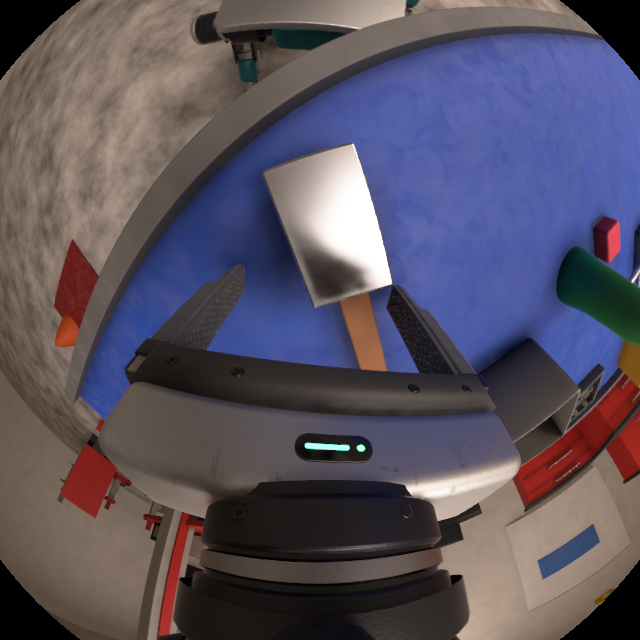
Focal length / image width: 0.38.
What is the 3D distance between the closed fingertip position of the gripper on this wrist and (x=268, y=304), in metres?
0.059

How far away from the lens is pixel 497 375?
25.9 cm

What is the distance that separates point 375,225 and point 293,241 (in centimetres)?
5.3

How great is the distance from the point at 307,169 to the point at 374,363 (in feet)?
0.584

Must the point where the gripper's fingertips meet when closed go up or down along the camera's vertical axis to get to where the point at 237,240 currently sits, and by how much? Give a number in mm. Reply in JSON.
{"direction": "up", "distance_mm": 43}

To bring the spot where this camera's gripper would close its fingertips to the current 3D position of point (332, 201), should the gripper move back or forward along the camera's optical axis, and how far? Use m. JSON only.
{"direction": "back", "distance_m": 0.072}

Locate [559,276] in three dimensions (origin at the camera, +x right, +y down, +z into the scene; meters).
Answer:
(0.327, -0.059, 0.208)

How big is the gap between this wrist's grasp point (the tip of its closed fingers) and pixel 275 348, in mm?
94

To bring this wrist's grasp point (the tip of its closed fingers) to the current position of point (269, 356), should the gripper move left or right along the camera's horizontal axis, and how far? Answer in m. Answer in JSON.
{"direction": "left", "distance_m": 0.056}

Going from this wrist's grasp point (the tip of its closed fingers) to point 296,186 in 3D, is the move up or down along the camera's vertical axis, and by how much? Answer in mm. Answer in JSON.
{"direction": "up", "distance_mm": 51}

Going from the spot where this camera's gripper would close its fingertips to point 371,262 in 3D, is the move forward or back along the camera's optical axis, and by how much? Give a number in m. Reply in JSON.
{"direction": "back", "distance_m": 0.053}

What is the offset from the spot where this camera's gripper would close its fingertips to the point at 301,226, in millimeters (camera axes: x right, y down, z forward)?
(-10, -29, -64)

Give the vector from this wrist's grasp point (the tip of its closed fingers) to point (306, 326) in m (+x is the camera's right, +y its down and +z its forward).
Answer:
(-0.013, 0.036, 0.040)

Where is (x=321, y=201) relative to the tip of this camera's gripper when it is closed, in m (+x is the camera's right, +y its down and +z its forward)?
(0.002, -0.043, -0.072)

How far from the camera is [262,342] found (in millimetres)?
256

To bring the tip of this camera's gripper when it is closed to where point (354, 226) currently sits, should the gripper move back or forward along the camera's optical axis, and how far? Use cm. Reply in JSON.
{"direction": "back", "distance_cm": 6.4}

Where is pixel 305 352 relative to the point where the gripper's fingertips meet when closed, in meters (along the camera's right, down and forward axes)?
(-0.015, 0.065, 0.057)

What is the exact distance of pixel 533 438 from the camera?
0.256m

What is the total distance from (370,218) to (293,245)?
0.052 meters

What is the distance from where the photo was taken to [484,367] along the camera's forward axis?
28.3cm
